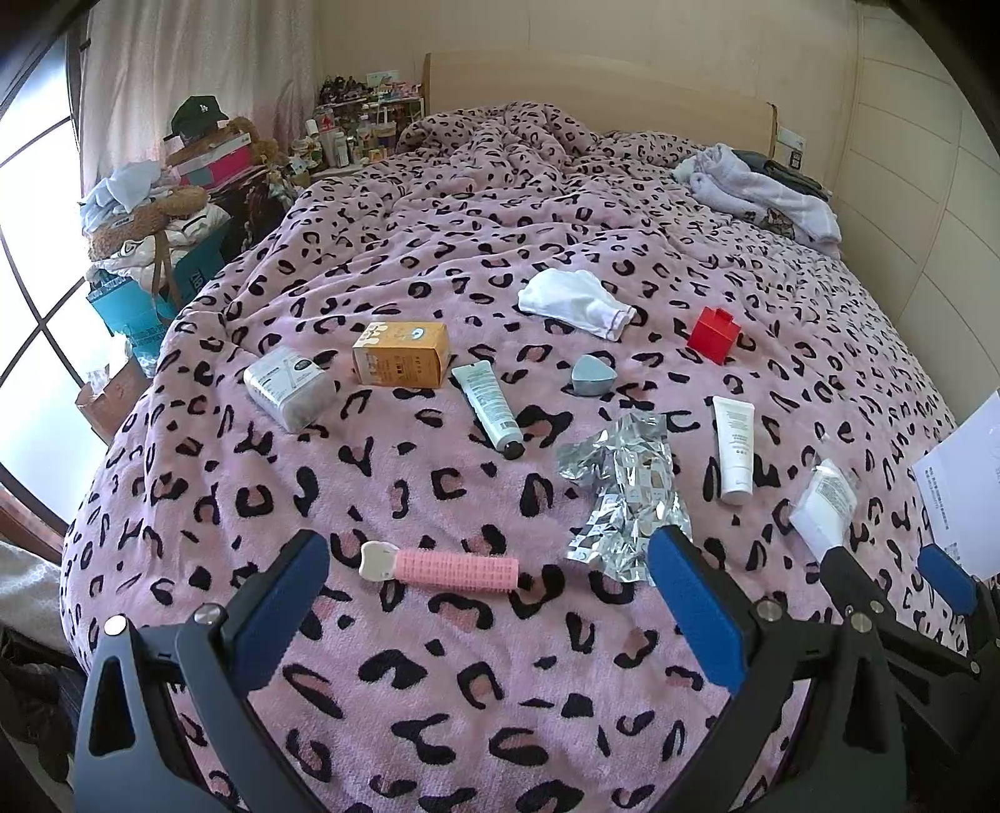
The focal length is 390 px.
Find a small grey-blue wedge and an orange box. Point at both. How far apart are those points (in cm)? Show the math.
Small grey-blue wedge: pixel (592, 376), depth ≈ 34.4 cm
Orange box: pixel (400, 354), depth ≈ 33.1 cm
Offset across the image ≈ 17.4 cm
Depth offset = 34.4 - 33.1 = 1.3 cm
Total distance = √(offset across the image² + depth offset²) = √(17.4² + 1.3²) = 17.4 cm
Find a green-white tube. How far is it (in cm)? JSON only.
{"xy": [488, 407], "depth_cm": 32.5}
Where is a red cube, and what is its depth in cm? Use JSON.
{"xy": [713, 335], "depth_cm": 36.6}
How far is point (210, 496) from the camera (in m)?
0.270
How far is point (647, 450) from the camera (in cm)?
27.6
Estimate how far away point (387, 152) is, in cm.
128.6
